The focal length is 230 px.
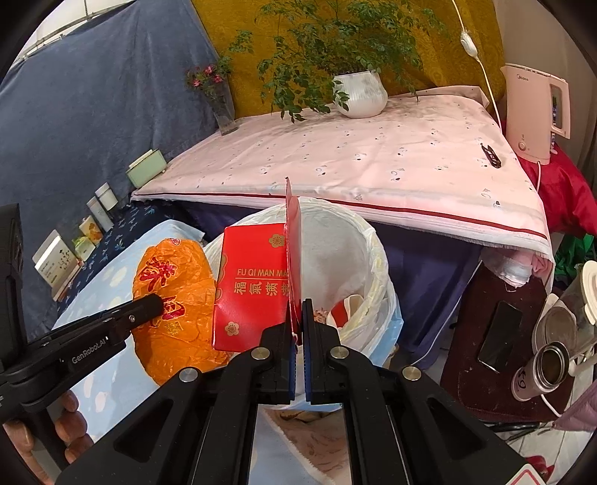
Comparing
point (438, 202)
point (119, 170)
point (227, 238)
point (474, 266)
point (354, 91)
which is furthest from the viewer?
point (119, 170)

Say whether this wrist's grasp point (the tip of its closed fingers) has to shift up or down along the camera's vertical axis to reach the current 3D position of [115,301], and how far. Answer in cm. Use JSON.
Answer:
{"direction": "down", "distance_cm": 6.5}

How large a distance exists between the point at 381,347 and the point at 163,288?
22.5 cm

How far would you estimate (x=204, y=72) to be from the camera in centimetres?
78.0

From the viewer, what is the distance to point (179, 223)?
0.538 meters

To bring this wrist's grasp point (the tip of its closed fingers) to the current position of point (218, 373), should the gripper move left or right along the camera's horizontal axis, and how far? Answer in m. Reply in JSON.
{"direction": "left", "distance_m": 0.030}

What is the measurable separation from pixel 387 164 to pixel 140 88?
1.215m

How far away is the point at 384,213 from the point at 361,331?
0.151 metres

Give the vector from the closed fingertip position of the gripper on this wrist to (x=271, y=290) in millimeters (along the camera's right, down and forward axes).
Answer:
(-18, -13, 5)

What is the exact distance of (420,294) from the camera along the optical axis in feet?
1.806

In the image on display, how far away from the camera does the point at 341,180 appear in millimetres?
316

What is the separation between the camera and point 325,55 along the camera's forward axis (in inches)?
19.22

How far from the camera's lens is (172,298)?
15.9cm

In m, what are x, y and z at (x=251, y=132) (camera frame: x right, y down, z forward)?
(-0.189, -0.464, 0.812)

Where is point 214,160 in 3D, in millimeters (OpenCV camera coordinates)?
(-273, -288, 667)

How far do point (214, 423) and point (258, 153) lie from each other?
58.8cm

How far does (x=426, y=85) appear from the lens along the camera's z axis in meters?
0.558

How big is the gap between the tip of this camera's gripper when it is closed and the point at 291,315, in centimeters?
2.9

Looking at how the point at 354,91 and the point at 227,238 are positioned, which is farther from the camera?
the point at 354,91

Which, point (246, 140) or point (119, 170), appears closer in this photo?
point (246, 140)

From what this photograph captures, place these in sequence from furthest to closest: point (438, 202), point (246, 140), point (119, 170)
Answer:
point (119, 170) > point (246, 140) > point (438, 202)

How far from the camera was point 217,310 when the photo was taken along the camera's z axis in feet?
0.419

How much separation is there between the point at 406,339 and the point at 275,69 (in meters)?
0.868

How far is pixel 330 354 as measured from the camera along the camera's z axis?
0.076 meters

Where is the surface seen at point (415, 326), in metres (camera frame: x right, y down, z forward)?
(0.345, 0.225, 0.600)

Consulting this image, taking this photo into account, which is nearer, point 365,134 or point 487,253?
point 487,253

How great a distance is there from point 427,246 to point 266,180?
1.184 feet
